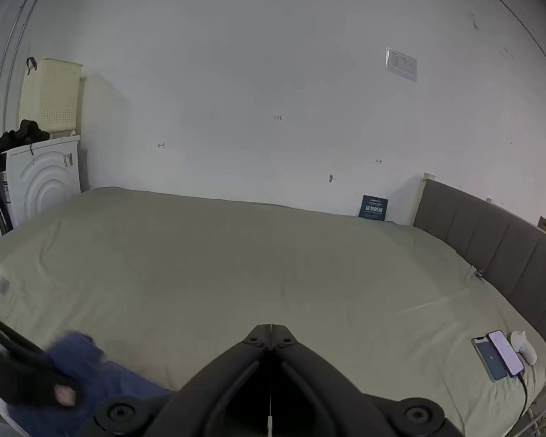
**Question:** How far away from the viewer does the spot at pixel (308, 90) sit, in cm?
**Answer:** 99.9 cm

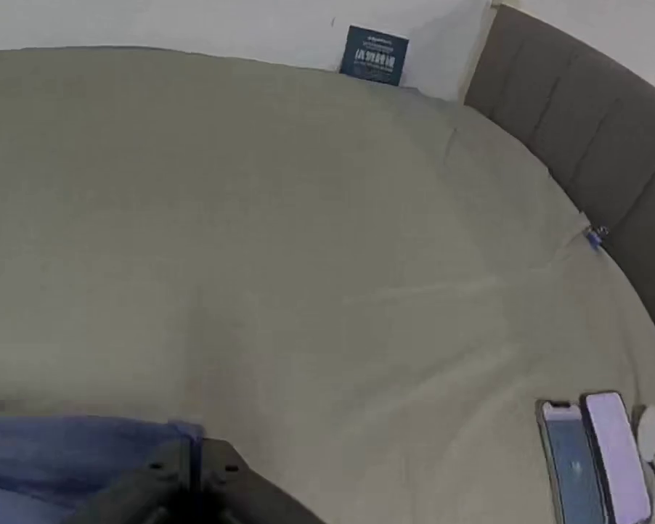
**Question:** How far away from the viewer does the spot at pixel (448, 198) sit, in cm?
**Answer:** 60.8 cm

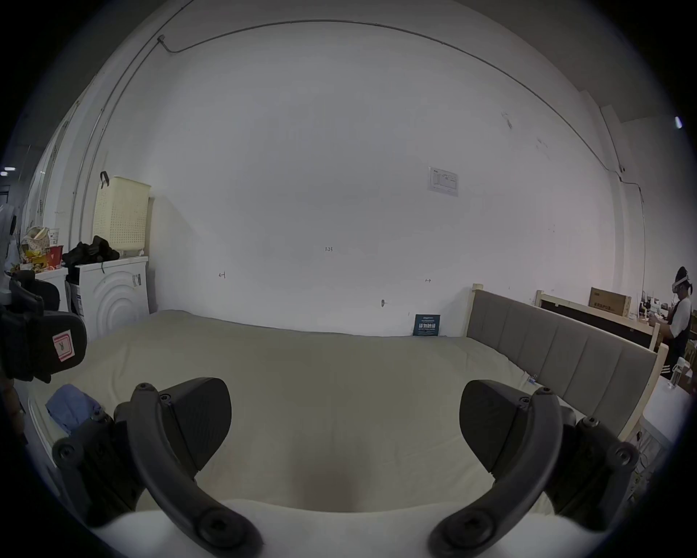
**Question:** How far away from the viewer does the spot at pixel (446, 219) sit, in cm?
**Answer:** 115.0 cm

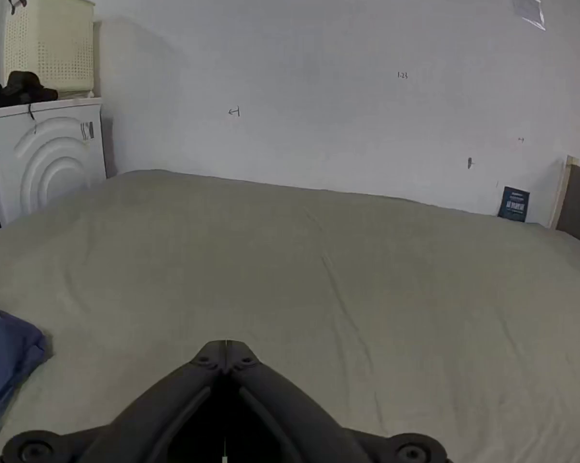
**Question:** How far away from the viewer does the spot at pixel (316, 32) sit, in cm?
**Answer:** 84.4 cm

